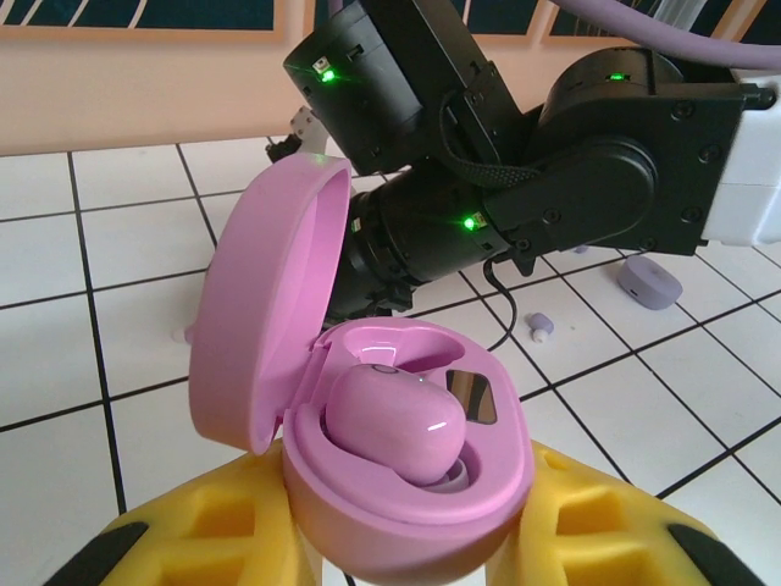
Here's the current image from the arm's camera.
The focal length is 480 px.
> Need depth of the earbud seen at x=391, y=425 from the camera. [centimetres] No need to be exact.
7 centimetres
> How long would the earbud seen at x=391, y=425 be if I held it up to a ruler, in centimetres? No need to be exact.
2 centimetres
